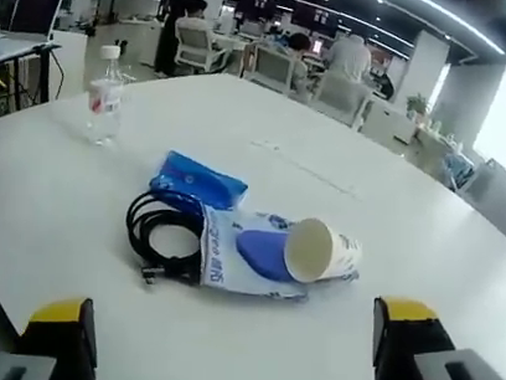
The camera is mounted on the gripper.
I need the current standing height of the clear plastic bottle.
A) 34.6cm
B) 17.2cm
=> B) 17.2cm
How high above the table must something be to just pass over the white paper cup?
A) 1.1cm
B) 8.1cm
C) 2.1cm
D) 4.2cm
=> B) 8.1cm
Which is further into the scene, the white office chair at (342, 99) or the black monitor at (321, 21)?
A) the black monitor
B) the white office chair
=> A) the black monitor
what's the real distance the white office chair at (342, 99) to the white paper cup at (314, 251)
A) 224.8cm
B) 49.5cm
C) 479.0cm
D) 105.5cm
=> A) 224.8cm
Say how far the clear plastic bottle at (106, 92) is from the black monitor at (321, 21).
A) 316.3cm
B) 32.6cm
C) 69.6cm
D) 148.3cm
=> A) 316.3cm
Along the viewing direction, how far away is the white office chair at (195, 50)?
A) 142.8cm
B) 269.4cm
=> B) 269.4cm
